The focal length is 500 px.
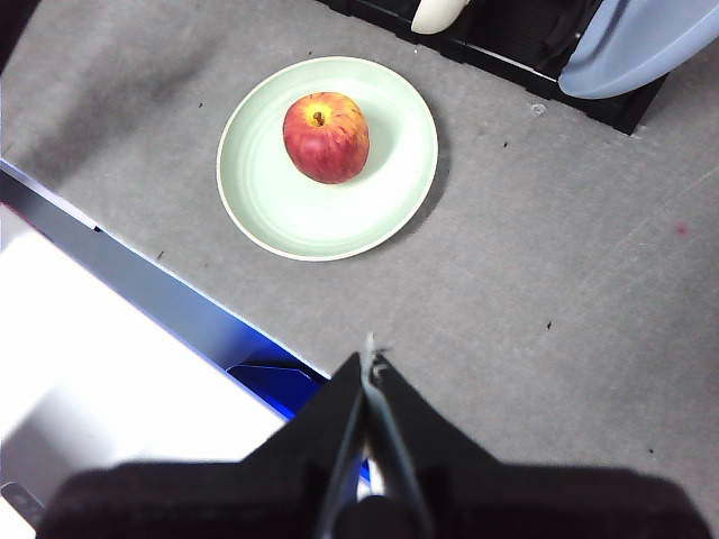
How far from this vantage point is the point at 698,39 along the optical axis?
11.62 inches

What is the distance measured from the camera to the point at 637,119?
0.43 m

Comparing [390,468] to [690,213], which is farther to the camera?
[690,213]

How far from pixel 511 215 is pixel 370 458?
355 millimetres

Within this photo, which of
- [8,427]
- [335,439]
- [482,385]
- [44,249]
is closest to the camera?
[335,439]

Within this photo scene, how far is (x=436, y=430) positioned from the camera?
3.52 inches

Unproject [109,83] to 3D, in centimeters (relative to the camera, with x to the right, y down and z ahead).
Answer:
(-27.0, -19.3, 53.2)

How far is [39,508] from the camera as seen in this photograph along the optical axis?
0.35 meters

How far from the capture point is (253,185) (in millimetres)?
466

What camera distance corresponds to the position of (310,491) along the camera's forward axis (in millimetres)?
63

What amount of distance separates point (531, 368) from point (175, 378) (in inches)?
11.54

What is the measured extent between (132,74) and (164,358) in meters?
0.30

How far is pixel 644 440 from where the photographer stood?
1.226 feet

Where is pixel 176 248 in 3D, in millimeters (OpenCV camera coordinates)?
(-176, -18, 468)

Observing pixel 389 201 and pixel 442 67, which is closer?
pixel 389 201

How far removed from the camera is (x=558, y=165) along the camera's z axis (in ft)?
1.45

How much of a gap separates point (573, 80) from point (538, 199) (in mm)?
100
